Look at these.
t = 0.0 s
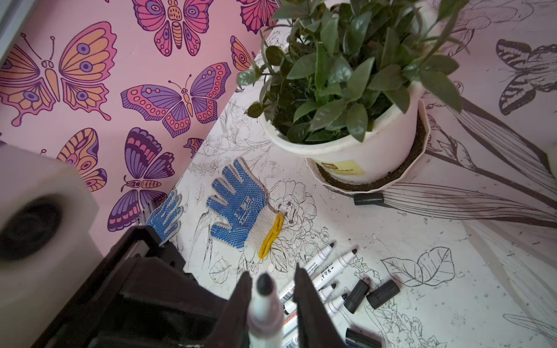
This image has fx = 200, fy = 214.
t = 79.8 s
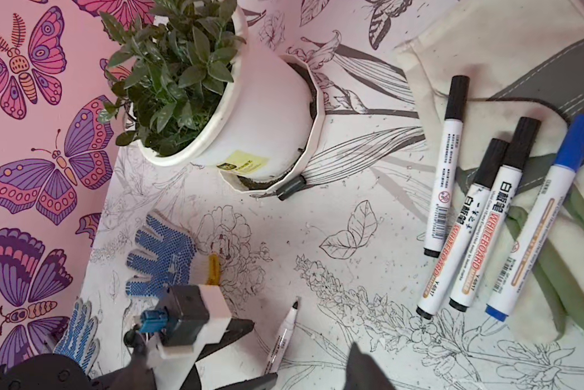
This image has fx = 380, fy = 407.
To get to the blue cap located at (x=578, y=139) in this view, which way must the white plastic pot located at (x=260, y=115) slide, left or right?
Right.
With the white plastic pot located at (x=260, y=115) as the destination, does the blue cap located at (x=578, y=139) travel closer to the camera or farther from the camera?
Farther.
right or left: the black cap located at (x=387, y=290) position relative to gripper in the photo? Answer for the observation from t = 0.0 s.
Right.
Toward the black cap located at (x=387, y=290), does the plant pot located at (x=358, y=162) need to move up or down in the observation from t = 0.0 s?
Down.
